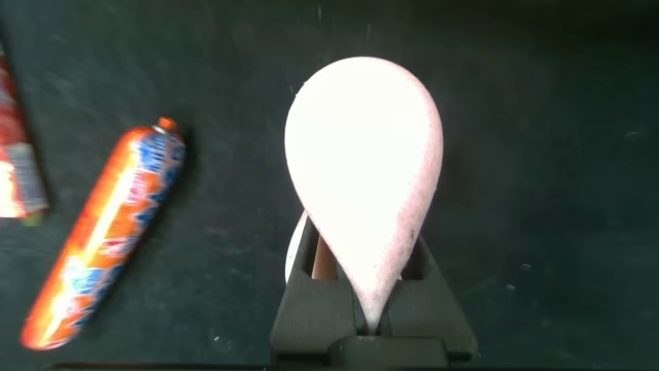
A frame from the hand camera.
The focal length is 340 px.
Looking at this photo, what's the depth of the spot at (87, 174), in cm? I'd say 19.0 centimeters.
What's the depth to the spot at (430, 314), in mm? Close to 71 millimeters.
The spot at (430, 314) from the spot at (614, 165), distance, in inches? roughly 5.8 inches
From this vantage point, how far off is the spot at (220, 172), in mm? Somewhere near 180 millimeters.
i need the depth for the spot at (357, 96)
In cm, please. Around 8.4 centimeters.
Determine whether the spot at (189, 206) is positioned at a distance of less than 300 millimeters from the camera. yes
